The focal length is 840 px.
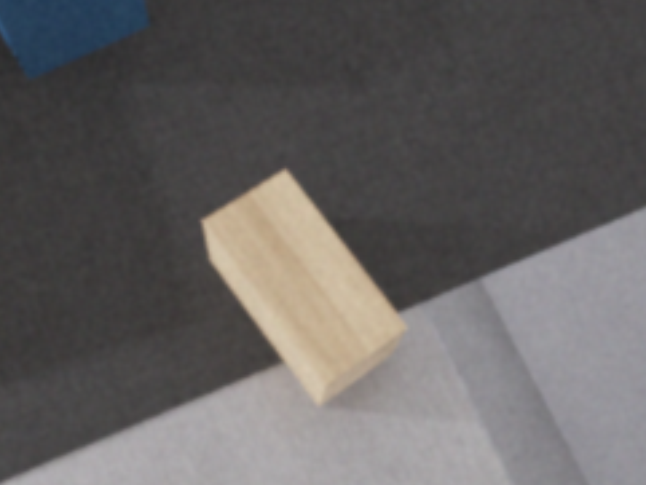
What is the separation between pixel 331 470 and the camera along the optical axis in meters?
0.249

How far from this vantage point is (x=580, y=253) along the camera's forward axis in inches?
33.68

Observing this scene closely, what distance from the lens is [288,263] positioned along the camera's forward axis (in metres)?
0.236

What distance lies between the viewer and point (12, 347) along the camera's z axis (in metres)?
0.256

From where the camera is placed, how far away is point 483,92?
29.7 cm

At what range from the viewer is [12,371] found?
9.99 inches

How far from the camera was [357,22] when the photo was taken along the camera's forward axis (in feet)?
0.999

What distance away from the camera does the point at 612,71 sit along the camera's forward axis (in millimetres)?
304
